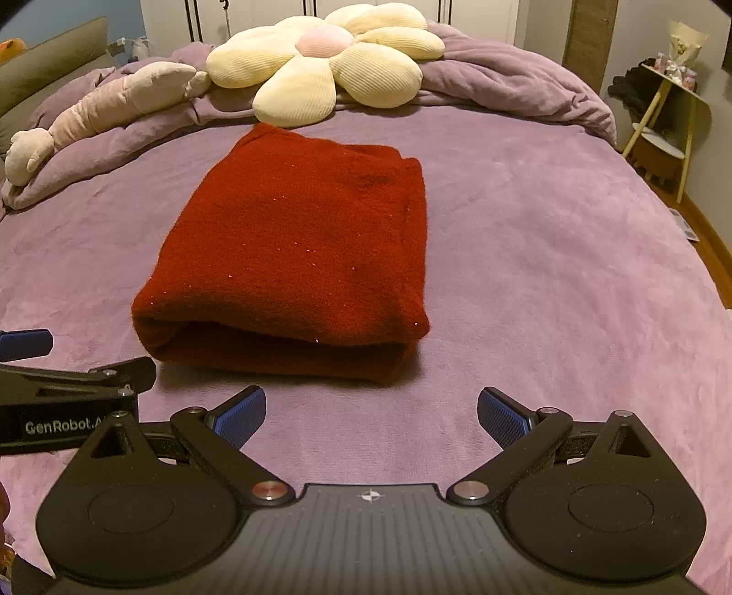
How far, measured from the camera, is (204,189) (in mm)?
288

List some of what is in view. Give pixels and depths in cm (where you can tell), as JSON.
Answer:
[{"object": "long pale plush toy", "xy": [105, 109]}, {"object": "bunched purple duvet", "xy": [503, 82], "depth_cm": 56.0}, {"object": "small yellow-legged side table", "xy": [662, 142]}, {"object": "cream flower cushion", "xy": [320, 68], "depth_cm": 56.3}, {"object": "bed", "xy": [549, 256], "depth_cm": 32.6}]

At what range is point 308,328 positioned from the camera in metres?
0.214

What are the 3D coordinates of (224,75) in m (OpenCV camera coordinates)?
(-0.302, -0.480, 0.532)

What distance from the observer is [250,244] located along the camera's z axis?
22.7 cm

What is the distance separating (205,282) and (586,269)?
35.4 cm

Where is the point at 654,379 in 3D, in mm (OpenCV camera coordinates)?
(250, 62, 218)

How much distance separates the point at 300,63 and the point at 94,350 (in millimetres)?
643

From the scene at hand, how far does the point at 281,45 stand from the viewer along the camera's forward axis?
22.46 inches

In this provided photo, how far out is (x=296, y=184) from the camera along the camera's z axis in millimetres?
276

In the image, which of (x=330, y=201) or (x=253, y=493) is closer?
(x=253, y=493)

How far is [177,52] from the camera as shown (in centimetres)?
58.8

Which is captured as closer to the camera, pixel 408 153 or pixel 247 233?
pixel 247 233

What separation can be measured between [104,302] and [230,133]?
438 millimetres

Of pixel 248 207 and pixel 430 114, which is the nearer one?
pixel 248 207

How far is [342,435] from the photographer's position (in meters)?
0.220

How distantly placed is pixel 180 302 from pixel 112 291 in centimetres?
22.4

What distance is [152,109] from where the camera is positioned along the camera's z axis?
1.816 feet
